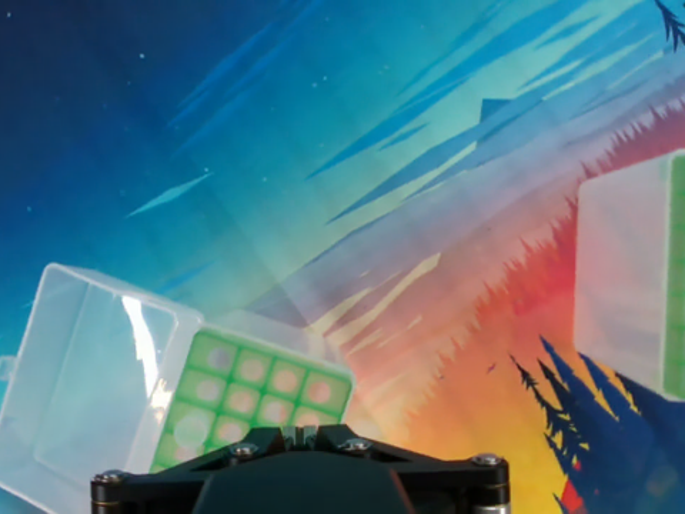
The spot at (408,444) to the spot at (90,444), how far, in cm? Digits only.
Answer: 21.9
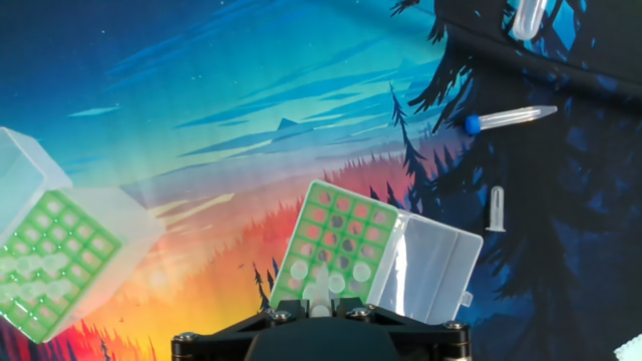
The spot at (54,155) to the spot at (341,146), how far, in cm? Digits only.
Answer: 34.9
